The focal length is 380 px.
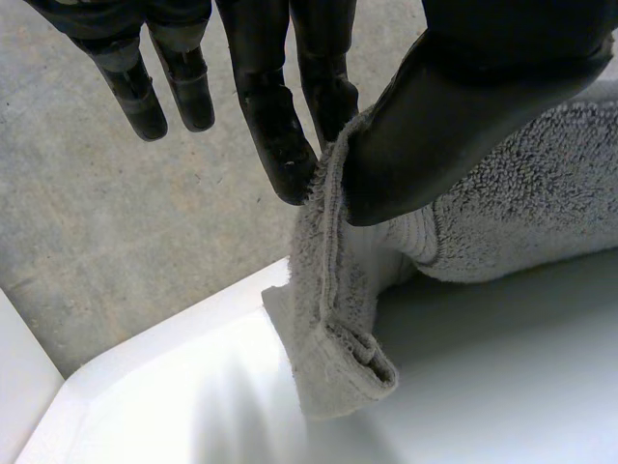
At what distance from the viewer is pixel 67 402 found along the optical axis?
42.4 centimetres

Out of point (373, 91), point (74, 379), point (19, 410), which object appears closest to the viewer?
point (19, 410)

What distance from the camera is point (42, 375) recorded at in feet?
1.55

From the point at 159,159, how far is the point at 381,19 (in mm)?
423

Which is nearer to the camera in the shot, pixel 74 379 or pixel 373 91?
pixel 74 379

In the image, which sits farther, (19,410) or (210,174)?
(210,174)

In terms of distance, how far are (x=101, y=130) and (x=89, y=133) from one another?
17 millimetres

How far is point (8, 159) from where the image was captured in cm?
48.0

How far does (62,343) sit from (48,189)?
0.698 feet

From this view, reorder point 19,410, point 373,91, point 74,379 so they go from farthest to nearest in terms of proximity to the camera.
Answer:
point 373,91
point 74,379
point 19,410

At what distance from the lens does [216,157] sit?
22.15 inches

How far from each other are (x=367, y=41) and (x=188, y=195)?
0.38 m

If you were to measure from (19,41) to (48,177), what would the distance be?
0.17 meters

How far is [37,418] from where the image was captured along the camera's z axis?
425mm

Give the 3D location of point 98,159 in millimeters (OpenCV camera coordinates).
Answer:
(-288, -102, 513)

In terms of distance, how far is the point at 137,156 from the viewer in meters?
0.53

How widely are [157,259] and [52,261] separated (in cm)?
13.4

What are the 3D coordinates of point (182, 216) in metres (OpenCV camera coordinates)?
(-0.188, -0.028, 0.557)

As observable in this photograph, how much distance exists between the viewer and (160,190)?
0.54 m

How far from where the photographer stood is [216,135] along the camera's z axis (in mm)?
559

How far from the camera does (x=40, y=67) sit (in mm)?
479

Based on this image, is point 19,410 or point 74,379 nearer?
point 19,410

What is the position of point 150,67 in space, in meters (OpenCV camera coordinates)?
(-0.221, -0.233, 0.521)
